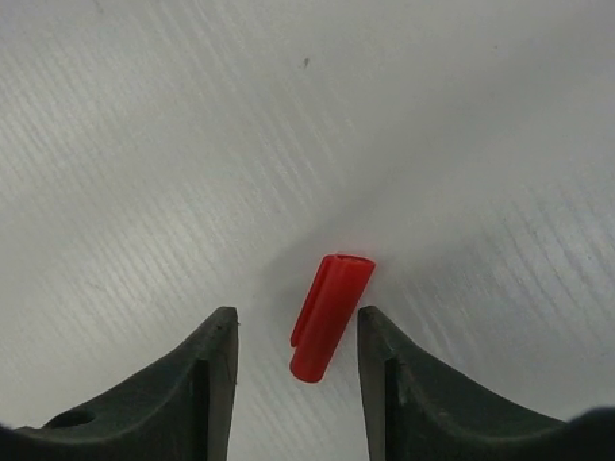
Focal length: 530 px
[request] Can you tell how far point (504, 108) is from the camera? Tell me briefly.
[reply] The camera is 144 millimeters from point (504, 108).
[request] Could you estimate how far point (206, 127) is from the camera? Tell me briefly.
[reply] Around 155 millimeters.
[request] How far does point (568, 0) lie from the point of view of this shot? Tell me briefly.
[reply] About 136 millimeters from the camera.
[request] Estimate how far from the lens point (484, 104) is. Tell me briefly.
[reply] I'd estimate 144 millimeters.
[request] What's the z-distance of point (271, 50) from the camera? Tell me briefly.
[reply] Depth: 148 millimeters.
